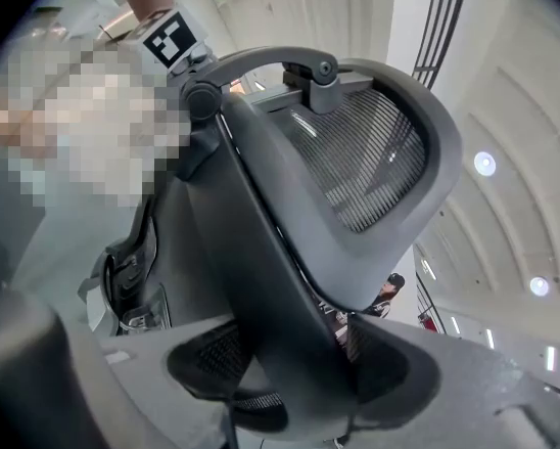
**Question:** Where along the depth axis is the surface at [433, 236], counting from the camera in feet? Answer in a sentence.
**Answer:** That's 14.9 ft.

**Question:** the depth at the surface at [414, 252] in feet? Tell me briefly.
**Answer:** Around 19.4 ft.

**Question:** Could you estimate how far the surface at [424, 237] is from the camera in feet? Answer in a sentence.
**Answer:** The surface at [424, 237] sits about 16.6 ft away.

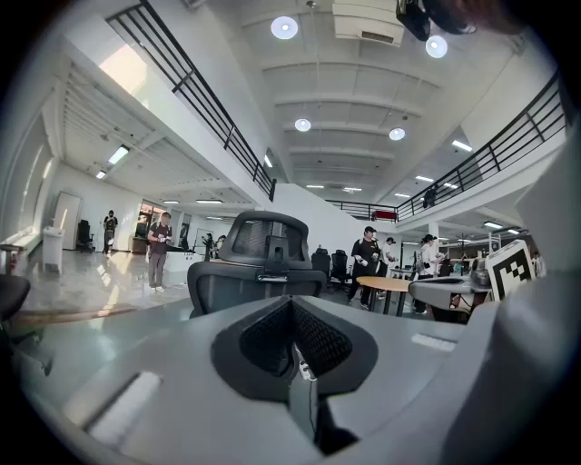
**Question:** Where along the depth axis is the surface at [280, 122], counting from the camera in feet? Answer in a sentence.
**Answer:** That's 15.0 ft.

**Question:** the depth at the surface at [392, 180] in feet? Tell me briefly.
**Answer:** Around 19.4 ft.

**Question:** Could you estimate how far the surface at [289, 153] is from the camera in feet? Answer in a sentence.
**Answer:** The surface at [289, 153] sits about 21.2 ft away.

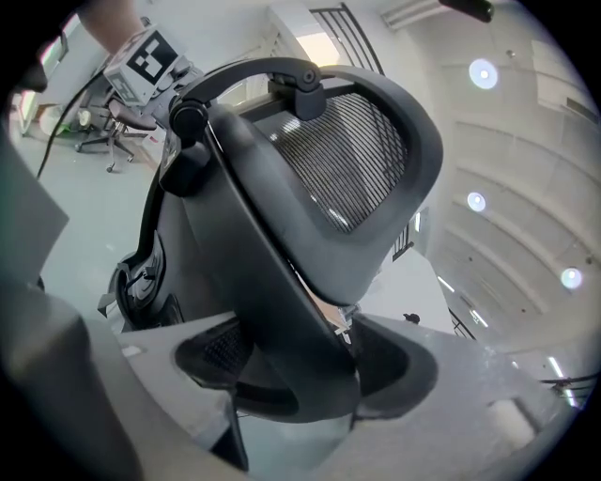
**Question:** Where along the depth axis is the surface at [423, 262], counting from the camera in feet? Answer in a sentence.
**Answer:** That's 11.0 ft.

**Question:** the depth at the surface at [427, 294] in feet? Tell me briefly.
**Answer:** Around 9.2 ft.

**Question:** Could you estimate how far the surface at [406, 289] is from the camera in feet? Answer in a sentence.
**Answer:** The surface at [406, 289] sits about 10.5 ft away.

